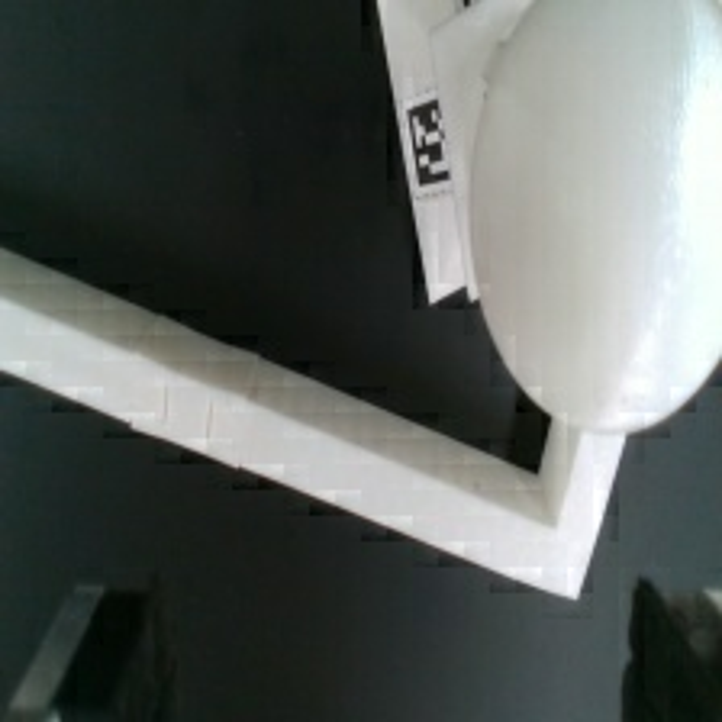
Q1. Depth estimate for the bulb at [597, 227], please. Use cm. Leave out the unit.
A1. 10.6

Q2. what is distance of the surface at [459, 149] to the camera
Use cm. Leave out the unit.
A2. 17.3

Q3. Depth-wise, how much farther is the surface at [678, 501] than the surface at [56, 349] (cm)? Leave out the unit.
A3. 4.1

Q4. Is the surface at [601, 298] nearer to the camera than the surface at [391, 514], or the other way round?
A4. surface at [601, 298]

